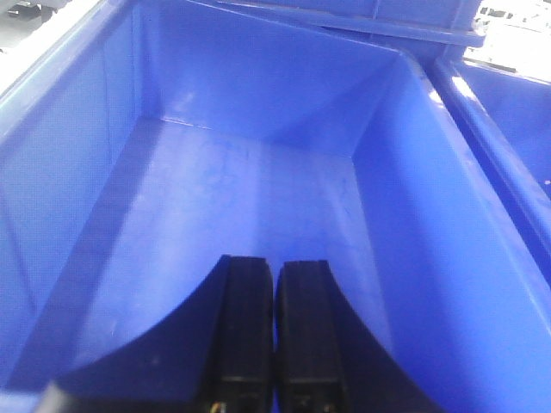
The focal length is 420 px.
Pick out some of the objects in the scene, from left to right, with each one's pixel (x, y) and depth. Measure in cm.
- blue plastic bin: [159, 140], 55.2 cm
- blue plastic bin: [504, 117], 59.9 cm

